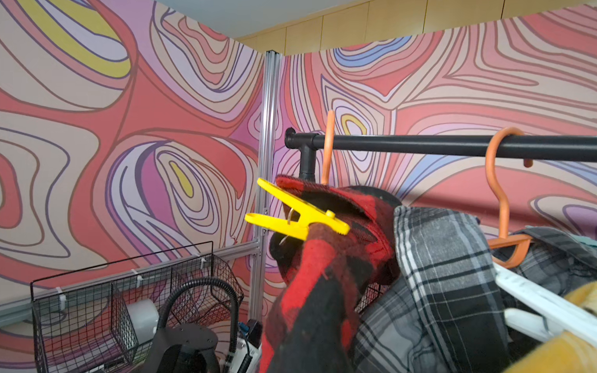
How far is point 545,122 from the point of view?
1.504 feet

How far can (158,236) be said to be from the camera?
65.6 centimetres

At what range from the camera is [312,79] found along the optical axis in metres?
0.774

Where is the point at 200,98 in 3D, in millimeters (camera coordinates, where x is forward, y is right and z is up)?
(698, -247, 208)

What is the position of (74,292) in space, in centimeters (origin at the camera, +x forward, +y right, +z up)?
(51.6, -43.0, -19.3)

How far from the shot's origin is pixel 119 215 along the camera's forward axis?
1.935 feet

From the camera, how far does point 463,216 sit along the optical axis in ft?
0.392

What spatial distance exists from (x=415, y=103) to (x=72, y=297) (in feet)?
2.633

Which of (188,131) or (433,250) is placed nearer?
(433,250)

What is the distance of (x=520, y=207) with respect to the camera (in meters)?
0.478

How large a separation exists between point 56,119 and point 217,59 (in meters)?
0.369

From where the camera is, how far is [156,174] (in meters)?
0.637

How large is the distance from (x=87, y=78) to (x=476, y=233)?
664 mm

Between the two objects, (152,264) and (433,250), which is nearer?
(433,250)

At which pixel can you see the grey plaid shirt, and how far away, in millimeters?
(443, 278), 108 millimeters

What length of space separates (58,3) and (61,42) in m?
0.059

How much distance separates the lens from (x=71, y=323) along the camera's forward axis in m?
0.523

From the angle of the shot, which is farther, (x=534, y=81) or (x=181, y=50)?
(x=181, y=50)
